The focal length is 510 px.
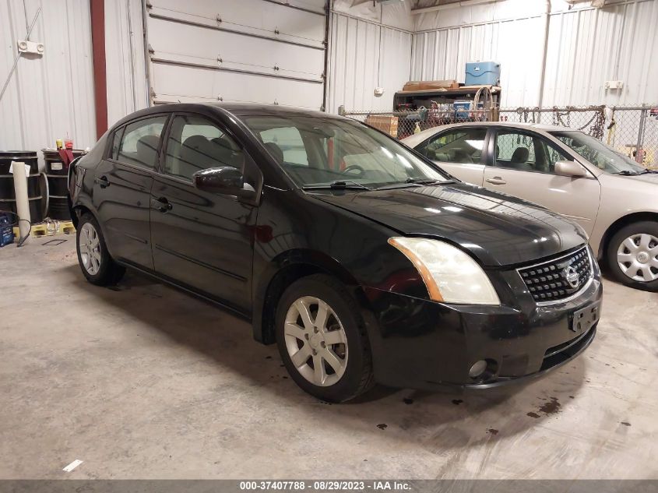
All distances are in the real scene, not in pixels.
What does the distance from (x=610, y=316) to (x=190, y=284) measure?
2953 millimetres

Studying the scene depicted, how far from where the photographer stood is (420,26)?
11820 mm

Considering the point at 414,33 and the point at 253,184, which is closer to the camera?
the point at 253,184

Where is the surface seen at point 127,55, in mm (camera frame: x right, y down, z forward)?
(-2925, -2767, 7383)

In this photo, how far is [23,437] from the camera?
2.06m

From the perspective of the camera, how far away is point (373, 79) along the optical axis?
1128 cm

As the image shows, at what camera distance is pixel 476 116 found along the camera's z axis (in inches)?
377

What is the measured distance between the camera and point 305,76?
982cm

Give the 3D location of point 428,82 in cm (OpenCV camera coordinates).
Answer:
(219, -359, 1116)

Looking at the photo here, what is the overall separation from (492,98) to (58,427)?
10.2 meters

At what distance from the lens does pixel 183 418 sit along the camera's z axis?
2229 mm

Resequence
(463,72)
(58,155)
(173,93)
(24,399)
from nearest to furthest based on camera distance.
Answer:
(24,399)
(58,155)
(173,93)
(463,72)

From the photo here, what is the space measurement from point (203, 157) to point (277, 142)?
1.55 ft

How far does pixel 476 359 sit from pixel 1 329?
290cm

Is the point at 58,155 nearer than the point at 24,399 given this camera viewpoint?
No

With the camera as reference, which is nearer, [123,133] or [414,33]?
[123,133]

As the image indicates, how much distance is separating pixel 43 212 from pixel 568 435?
654cm

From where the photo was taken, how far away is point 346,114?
35.0ft

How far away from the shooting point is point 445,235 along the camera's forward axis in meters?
2.07

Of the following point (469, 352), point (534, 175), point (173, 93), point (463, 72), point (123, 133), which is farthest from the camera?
point (463, 72)

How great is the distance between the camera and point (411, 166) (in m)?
3.19

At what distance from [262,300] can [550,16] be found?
9.79 m

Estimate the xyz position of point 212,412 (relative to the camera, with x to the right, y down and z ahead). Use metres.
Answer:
(-0.52, 0.74, 2.29)
